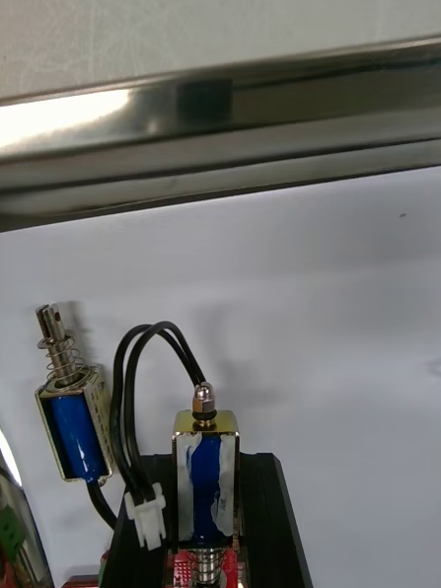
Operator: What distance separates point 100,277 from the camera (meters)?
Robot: 0.106 m
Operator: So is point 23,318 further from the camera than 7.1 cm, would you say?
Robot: yes
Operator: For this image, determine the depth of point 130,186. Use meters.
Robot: 0.100 m
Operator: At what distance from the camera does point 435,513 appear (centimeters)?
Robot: 13.7 cm
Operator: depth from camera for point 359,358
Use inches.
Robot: 4.7 in
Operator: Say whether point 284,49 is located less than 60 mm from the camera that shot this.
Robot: no
